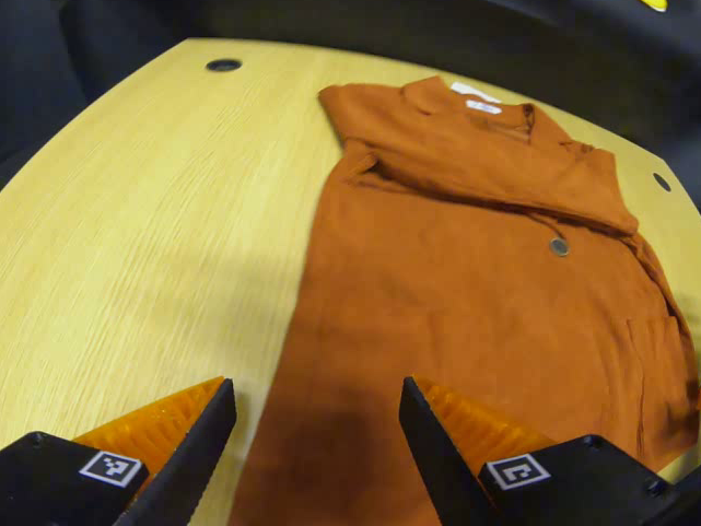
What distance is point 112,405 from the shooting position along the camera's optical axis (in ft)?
0.493

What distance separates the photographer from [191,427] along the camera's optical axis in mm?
91

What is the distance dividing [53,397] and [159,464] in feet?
0.500

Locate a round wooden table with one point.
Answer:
[90, 214]

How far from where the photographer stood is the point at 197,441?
0.284ft

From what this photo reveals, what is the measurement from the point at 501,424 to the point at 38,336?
0.262m

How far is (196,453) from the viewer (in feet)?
0.276

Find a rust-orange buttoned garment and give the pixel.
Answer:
(472, 302)

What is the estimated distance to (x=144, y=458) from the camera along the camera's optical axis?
0.223 feet

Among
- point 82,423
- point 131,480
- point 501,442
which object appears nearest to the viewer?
point 131,480

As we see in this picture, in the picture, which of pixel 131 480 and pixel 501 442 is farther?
pixel 501 442

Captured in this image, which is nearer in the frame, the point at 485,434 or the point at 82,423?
the point at 485,434

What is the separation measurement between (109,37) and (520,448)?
2.150 feet

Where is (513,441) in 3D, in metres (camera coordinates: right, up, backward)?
(0.050, -0.061, -0.085)

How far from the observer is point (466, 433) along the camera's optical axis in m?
0.094

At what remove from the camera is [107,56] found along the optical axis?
0.361 m

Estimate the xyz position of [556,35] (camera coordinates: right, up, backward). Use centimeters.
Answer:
(26.9, 32.0, -29.4)

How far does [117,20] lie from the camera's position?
0.297m

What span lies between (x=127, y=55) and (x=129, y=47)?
0.018 metres
